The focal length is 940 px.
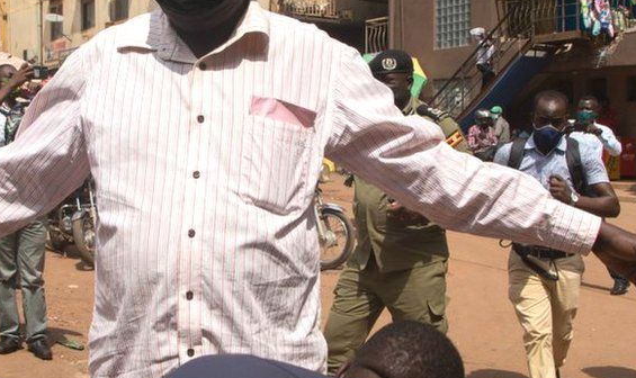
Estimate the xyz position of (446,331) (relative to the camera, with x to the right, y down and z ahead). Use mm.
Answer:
(674, 748, 4924)

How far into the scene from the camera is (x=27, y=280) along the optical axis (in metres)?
6.30

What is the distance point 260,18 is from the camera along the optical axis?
2.08m

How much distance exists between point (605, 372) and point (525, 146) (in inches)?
71.7

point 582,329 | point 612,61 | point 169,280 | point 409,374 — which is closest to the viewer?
point 409,374

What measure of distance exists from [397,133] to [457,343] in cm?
482

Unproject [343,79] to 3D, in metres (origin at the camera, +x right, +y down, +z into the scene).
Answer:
(0.06, -0.25, 2.13)

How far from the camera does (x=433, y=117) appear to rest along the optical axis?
4712 mm

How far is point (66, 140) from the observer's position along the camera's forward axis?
7.02ft

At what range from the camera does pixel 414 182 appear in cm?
221

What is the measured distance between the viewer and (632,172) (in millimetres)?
19257

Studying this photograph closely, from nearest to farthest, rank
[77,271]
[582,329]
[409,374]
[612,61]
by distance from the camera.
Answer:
[409,374] → [582,329] → [77,271] → [612,61]

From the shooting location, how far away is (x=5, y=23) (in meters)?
39.9

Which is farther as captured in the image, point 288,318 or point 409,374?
point 288,318

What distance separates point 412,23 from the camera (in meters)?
22.7

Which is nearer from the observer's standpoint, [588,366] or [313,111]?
[313,111]

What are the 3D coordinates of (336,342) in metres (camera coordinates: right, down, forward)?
(0.09, 0.75, 4.56)

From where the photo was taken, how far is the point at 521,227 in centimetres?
216

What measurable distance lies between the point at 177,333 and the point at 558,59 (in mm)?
18853

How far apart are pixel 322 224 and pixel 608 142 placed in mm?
3054

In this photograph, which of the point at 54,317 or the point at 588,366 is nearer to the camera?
the point at 588,366

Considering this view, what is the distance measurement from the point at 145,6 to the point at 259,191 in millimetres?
27847

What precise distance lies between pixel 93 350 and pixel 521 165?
345cm
